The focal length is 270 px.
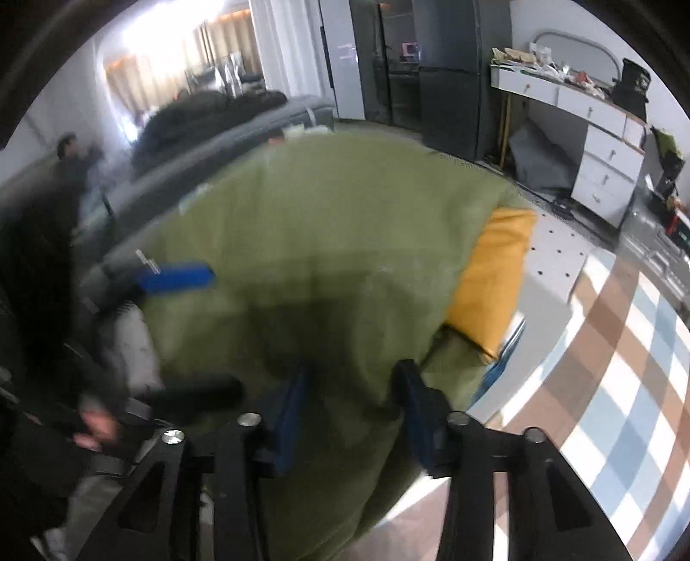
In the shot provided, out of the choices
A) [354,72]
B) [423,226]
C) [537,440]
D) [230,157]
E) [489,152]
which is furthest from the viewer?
[354,72]

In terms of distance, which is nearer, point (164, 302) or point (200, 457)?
point (200, 457)

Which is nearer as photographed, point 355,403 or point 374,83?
point 355,403

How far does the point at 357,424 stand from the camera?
11.8 centimetres

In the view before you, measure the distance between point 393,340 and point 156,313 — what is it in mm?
135

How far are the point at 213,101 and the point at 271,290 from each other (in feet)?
5.136

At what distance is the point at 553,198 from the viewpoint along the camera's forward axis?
1011 millimetres

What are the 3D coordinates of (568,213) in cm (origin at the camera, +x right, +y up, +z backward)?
(107.3, 41.2, -92.9)

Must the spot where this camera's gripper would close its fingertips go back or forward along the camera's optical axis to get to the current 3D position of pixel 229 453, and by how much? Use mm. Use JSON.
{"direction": "back", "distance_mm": 68}

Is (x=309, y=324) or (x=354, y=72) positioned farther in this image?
(x=354, y=72)

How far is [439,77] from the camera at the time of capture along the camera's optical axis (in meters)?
1.139

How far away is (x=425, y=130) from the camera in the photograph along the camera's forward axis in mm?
1534

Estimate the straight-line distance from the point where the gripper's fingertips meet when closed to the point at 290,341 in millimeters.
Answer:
36

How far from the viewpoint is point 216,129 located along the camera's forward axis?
1035mm

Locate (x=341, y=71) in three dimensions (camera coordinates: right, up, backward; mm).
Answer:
(-80, 2075, -1786)

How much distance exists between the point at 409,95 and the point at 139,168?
6.011ft

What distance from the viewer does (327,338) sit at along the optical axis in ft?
0.425

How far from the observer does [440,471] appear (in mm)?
66

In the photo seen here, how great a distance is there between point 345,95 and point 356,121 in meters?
0.306

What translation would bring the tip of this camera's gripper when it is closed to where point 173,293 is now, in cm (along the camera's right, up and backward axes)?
(-10.8, 3.9, -0.5)

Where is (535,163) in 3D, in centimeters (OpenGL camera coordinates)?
(102.2, 73.6, -105.7)

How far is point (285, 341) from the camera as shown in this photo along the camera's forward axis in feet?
0.450

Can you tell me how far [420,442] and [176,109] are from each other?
5.795ft

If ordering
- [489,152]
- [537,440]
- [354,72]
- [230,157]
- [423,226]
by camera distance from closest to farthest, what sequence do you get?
[537,440] < [423,226] < [230,157] < [489,152] < [354,72]

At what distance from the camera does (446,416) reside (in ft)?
0.266

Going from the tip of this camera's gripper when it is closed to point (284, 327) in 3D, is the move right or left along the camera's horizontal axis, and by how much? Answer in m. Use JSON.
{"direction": "left", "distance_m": 0.036}

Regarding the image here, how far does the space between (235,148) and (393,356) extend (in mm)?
1234
